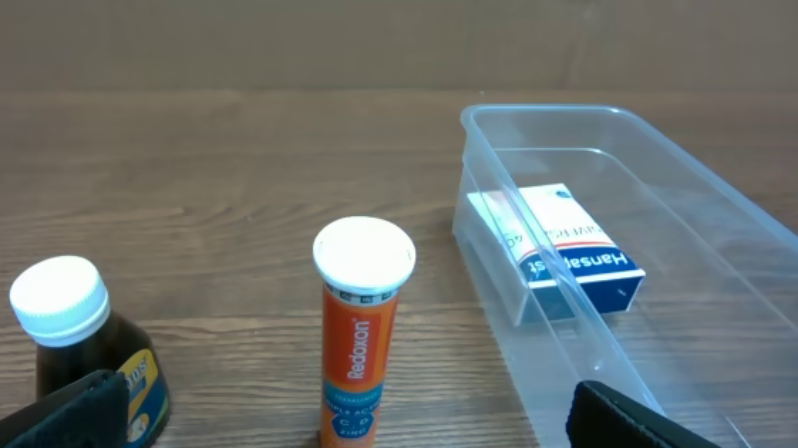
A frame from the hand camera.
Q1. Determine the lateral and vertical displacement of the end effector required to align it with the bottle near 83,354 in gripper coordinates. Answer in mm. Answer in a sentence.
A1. In the gripper's frame, pointing the fingers straight at the bottle near 83,354 calls for a shift of 101 mm left and 47 mm down.

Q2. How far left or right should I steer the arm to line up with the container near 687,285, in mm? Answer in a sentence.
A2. The horizontal offset in the image from the tool tip to the container near 687,285 is 217 mm right.

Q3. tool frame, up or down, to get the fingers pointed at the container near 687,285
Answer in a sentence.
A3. To aim directly at the container near 687,285, the end effector must shift, in its own frame, down.

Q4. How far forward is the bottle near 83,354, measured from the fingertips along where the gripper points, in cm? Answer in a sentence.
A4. Ignoring sideways offset, the bottle near 83,354 is ahead of the fingertips along the approach axis by 6.7 cm.

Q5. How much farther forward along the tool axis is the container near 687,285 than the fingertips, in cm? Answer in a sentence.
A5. To be level with the container near 687,285, the gripper must still advance 17.7 cm.

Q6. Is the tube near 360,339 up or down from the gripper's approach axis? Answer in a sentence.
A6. To aim directly at the tube near 360,339, the end effector must shift, in its own frame, down.

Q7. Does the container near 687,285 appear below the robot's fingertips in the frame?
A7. No.

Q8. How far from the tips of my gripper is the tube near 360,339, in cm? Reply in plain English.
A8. Straight-line range from the fingertips to the tube near 360,339: 5.9 cm.

